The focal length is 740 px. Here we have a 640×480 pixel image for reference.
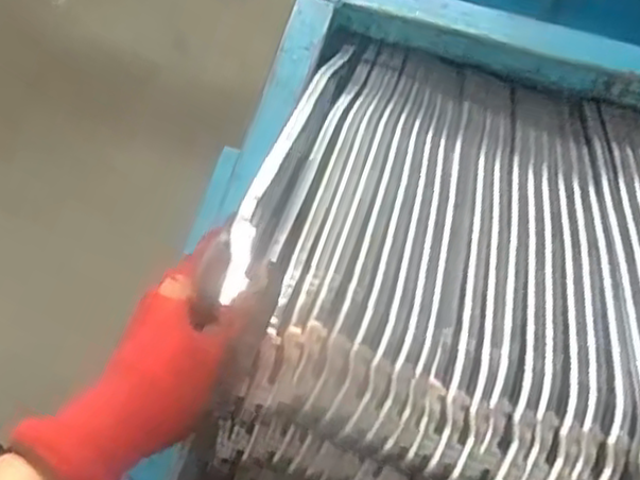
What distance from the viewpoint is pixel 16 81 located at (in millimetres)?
2050

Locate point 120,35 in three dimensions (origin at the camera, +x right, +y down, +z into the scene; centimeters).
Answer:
(-59.2, -60.7, 217.1)

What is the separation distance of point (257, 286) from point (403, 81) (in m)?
0.357

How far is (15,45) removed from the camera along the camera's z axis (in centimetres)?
201.7

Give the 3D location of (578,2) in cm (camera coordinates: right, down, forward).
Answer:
(54.2, -49.7, 159.2)

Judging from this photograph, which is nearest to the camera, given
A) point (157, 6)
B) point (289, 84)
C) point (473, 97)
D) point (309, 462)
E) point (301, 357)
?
point (301, 357)

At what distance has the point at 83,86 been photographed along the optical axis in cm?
215.9

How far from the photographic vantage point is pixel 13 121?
2.070 meters

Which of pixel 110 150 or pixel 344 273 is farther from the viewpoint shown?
pixel 110 150

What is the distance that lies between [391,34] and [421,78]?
0.165 ft

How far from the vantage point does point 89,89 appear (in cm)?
217.2

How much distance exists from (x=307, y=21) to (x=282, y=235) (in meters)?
0.266

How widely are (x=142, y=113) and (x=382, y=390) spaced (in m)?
1.978

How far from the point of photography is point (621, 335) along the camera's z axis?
20.06 inches

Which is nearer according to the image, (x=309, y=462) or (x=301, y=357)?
(x=301, y=357)

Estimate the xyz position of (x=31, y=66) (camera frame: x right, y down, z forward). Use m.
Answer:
(-0.820, -0.493, 2.064)

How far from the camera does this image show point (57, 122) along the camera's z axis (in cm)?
214.9

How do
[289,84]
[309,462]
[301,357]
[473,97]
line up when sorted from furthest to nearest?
[473,97] > [289,84] > [309,462] > [301,357]

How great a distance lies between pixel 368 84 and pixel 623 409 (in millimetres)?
345

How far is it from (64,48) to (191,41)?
39.0 cm

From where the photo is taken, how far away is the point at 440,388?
0.462m

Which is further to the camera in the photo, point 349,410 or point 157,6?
point 157,6

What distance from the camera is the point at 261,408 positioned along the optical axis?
0.450 m
